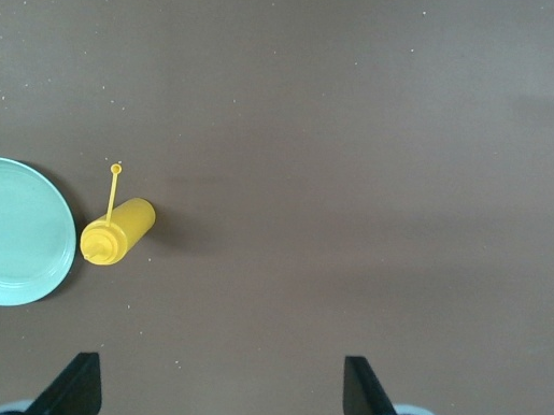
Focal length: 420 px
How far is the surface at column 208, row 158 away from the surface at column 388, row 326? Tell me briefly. Roughly 13.7 inches.
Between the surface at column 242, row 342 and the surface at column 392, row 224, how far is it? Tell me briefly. It comes to 10.5 inches.
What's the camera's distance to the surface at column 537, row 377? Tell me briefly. Around 25.0 inches.
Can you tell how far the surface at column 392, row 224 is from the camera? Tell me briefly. 22.6 inches.
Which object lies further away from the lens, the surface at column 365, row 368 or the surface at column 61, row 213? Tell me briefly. the surface at column 61, row 213
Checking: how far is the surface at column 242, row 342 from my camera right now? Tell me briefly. Roughly 23.3 inches from the viewpoint.
